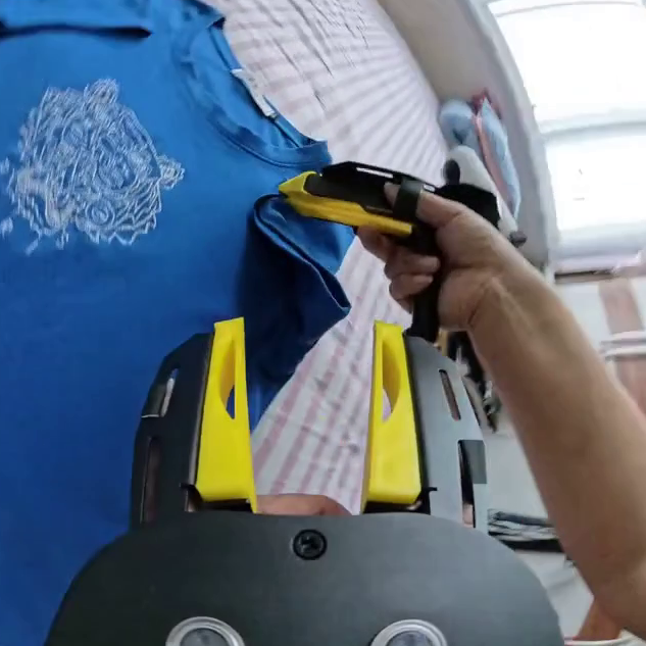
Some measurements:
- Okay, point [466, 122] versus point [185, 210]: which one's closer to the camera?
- Point [185, 210].
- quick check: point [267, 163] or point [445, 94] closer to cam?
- Point [267, 163].
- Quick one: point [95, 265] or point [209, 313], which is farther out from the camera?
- Point [209, 313].
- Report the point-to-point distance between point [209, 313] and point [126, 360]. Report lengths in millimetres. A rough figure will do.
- 97 millimetres.
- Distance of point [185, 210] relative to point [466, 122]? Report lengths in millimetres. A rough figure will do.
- 1486 millimetres.
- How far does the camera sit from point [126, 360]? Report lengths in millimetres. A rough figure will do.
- 209 millimetres.
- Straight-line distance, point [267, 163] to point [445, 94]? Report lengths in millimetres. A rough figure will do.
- 1860 millimetres.
